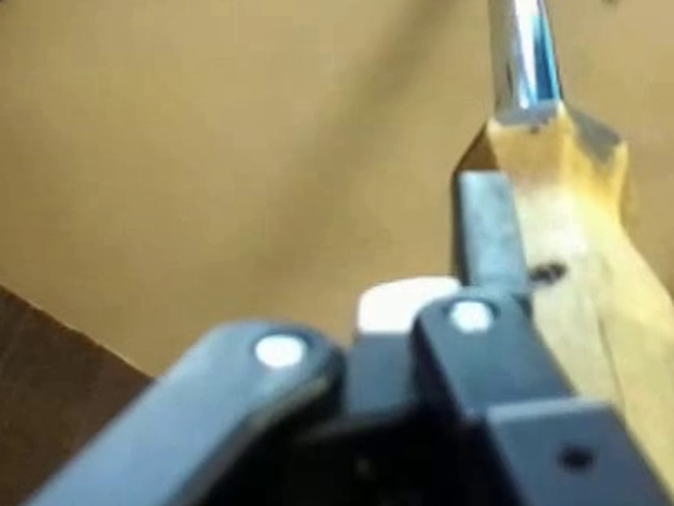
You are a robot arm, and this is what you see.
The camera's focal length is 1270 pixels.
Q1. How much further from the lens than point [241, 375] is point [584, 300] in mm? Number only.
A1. 54

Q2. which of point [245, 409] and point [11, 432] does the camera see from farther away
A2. point [11, 432]

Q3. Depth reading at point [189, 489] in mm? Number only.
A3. 102

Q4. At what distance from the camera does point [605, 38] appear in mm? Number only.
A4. 465

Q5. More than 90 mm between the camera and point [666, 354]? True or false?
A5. true

